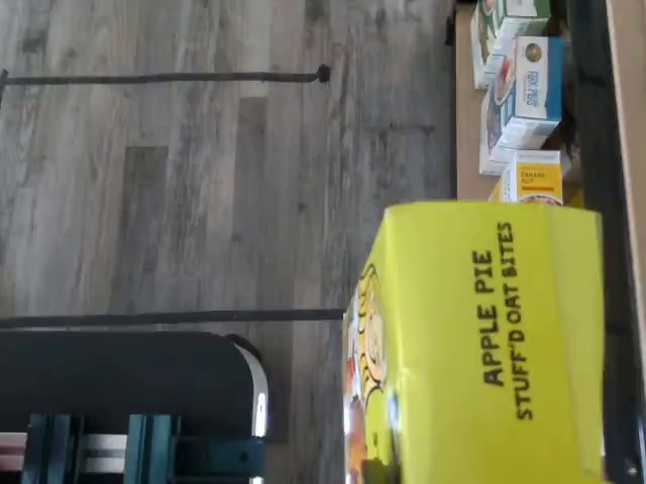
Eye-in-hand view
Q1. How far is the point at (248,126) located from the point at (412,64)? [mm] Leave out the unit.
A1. 332

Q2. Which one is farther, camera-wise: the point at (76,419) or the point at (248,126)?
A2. point at (248,126)

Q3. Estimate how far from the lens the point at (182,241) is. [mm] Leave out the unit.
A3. 1094

